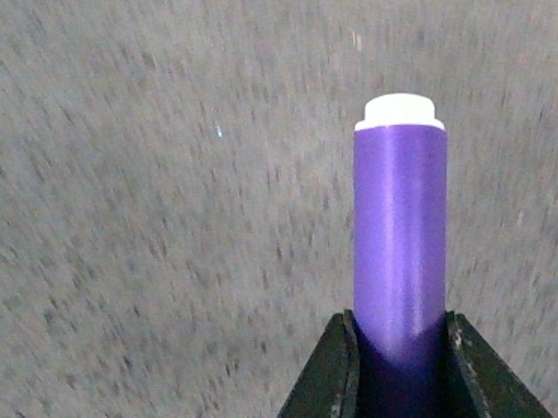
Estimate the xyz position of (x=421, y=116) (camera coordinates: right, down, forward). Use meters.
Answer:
(0.023, -0.015, 0.093)

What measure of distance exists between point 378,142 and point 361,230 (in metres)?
0.014

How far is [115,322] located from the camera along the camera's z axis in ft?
0.596

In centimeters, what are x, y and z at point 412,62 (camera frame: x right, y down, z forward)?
(5.6, -6.1, 24.5)

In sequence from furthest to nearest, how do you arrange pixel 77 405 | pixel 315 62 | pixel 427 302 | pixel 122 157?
pixel 315 62
pixel 122 157
pixel 77 405
pixel 427 302

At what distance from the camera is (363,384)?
8.0cm

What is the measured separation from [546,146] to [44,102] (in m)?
0.191

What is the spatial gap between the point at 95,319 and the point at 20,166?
0.183ft

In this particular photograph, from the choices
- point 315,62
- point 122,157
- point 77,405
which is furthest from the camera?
point 315,62

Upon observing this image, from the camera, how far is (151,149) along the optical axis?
0.679 ft

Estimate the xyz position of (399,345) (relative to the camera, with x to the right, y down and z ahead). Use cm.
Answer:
(1.8, 2.0, 8.7)

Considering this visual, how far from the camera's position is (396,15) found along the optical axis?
0.255m

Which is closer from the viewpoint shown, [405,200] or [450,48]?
[405,200]

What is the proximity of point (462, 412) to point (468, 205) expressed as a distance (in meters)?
0.153

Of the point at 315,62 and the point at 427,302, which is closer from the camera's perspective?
the point at 427,302

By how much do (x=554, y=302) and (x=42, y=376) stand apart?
6.67 inches

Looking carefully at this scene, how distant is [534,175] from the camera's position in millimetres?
232

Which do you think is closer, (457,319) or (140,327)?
(457,319)

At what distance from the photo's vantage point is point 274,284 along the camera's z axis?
194mm

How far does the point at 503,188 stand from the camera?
226 mm

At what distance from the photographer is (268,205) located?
0.206m

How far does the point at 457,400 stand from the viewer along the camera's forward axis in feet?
0.259

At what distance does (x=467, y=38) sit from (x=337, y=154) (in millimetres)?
90
